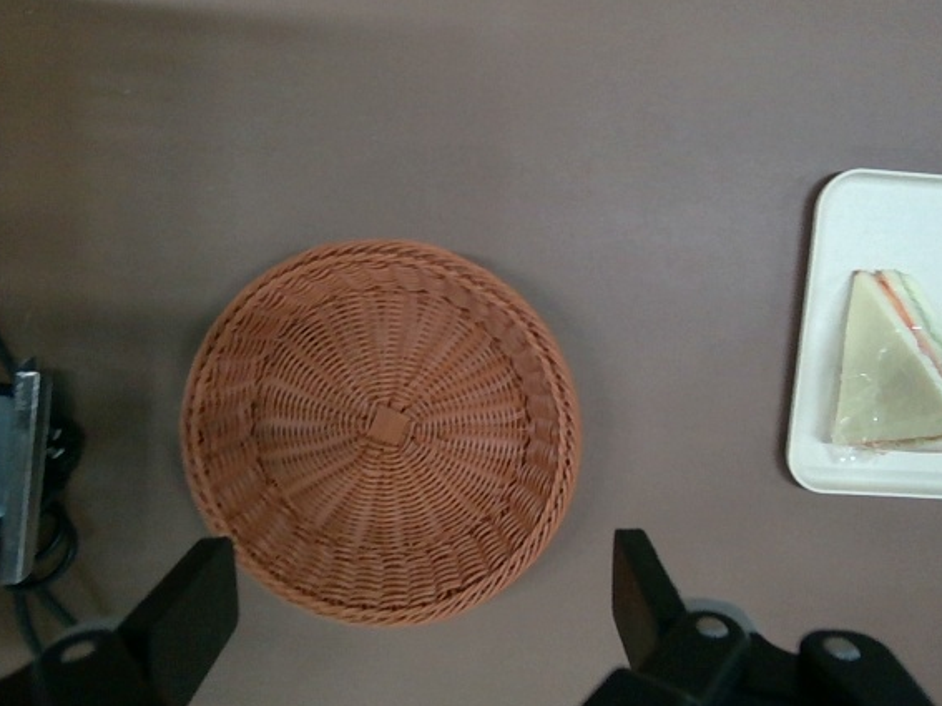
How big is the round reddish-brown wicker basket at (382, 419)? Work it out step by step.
Real span: about 28.9 cm
Opposite edges: (181, 432), (578, 432)
Apparent span = 578 - 181 = 397 px
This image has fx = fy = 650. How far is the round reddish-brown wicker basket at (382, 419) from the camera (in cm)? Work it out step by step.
Depth = focal length * real span / apparent span = 650 * 28.9 / 397 = 47.3 cm
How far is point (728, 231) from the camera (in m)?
0.517
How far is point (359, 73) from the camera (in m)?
0.494
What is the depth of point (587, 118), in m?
0.503
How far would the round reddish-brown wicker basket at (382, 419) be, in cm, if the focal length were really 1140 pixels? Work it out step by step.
Depth = focal length * real span / apparent span = 1140 * 28.9 / 397 = 83.0 cm
